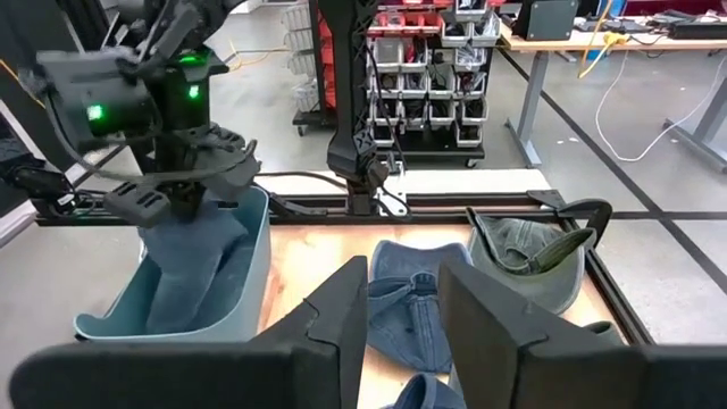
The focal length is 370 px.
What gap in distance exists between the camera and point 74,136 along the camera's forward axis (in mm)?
291

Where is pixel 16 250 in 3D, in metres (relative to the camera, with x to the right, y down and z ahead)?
(-1.909, 0.239, 1.979)

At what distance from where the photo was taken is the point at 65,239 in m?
2.044

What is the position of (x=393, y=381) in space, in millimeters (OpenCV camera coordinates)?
(36, 216, 451)

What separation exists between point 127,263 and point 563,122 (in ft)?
10.562

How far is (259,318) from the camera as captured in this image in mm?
528

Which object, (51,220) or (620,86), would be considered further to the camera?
(620,86)

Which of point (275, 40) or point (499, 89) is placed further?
point (275, 40)

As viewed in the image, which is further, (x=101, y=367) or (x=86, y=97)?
(x=86, y=97)

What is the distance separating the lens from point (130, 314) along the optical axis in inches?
18.39

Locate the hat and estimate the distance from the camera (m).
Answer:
(194, 273), 0.461 m

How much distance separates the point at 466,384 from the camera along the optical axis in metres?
0.083

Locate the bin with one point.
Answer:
[256,243]

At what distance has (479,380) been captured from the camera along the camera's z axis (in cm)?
7.5

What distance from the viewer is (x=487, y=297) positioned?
0.247 feet

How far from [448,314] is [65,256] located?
246.8cm

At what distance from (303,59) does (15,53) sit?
5.675ft

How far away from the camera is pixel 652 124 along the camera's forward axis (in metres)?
2.858

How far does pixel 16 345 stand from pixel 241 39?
426.7 cm
